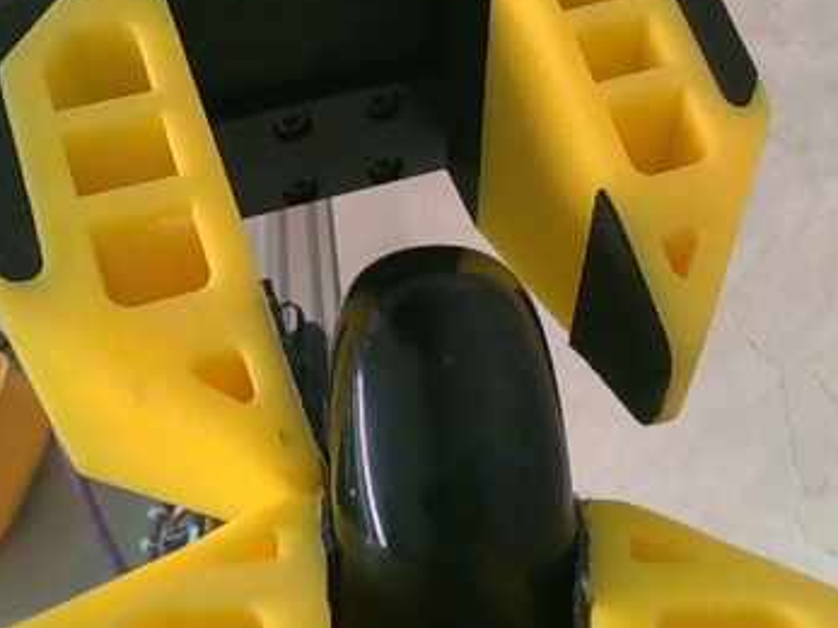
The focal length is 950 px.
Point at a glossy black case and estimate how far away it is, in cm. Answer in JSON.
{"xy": [445, 535], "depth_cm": 7.1}
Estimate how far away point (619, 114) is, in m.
0.112
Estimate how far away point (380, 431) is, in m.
0.075
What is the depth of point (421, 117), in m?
0.158
